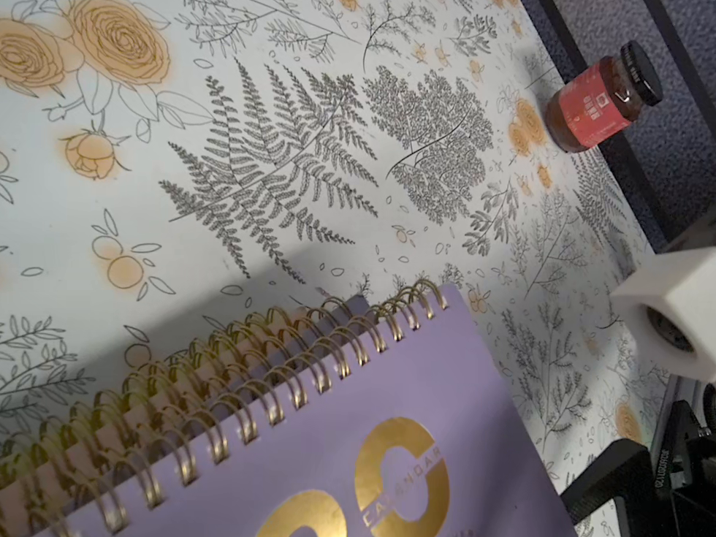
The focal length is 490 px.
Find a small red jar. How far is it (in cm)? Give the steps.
Position in the image: (608, 95)
Edges: (583, 73), (624, 128)
Apparent size = sqrt((624 - 583)**2 + (128 - 73)**2) = 69 px
Physical size ~ 6.0 cm
Distance from the camera = focal length * physical size / apparent size = 490 * 6.0 / 69 = 42.6 cm
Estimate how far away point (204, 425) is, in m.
0.13
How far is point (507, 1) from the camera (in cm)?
51.6
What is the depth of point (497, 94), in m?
0.43
